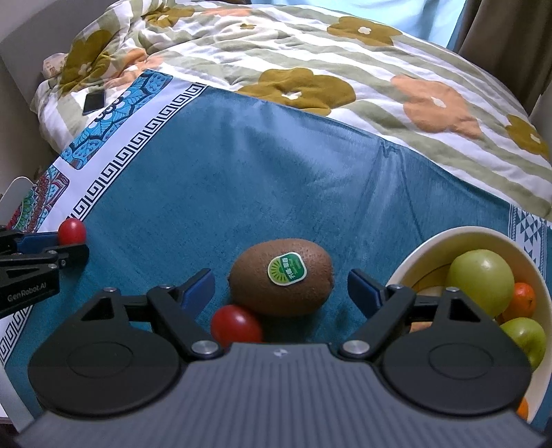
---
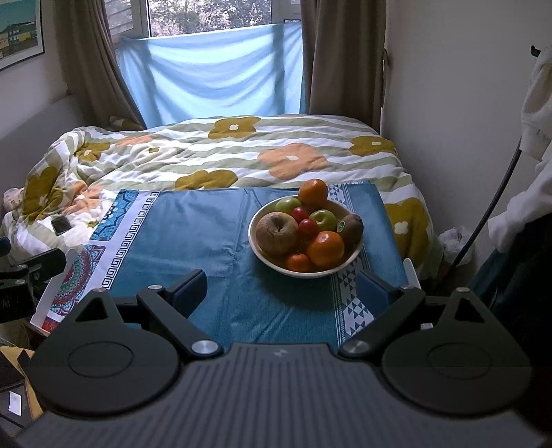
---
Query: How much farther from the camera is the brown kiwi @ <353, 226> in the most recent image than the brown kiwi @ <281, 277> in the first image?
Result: 27.3 cm.
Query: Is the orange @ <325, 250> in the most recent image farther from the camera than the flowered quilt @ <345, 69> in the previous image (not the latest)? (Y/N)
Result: N.
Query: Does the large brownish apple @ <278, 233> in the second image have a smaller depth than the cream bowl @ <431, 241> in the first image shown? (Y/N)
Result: N.
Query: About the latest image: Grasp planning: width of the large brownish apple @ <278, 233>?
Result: 6.9 cm.
